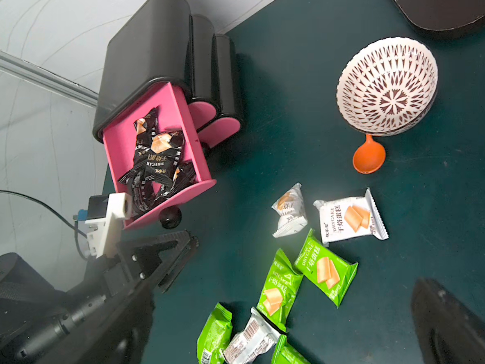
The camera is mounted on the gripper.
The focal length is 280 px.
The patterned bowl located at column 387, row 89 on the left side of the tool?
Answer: no
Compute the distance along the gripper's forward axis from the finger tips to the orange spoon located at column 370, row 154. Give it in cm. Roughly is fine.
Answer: Around 25 centimetres to go.
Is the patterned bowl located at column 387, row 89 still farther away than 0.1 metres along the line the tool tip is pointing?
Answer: yes
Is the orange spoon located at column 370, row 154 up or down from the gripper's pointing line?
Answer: In the gripper's frame, pointing straight at the orange spoon located at column 370, row 154 requires the gripper to move down.
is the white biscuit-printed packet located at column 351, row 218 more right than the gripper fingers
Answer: yes
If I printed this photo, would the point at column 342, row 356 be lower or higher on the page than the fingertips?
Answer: The point at column 342, row 356 is lower in the photo.
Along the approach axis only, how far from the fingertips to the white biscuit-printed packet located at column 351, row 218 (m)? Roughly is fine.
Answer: 0.20 metres along the approach axis.
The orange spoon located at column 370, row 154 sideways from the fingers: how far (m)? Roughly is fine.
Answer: Roughly 0.12 metres to the right for the orange spoon located at column 370, row 154.
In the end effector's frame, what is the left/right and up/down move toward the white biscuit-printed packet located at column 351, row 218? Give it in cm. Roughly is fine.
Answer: The sideways and vertical offset from the gripper's axis to the white biscuit-printed packet located at column 351, row 218 is 9 centimetres to the right and 14 centimetres down.
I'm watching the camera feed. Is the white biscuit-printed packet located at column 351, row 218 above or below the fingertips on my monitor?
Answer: In the picture, the white biscuit-printed packet located at column 351, row 218 is above the fingertips.
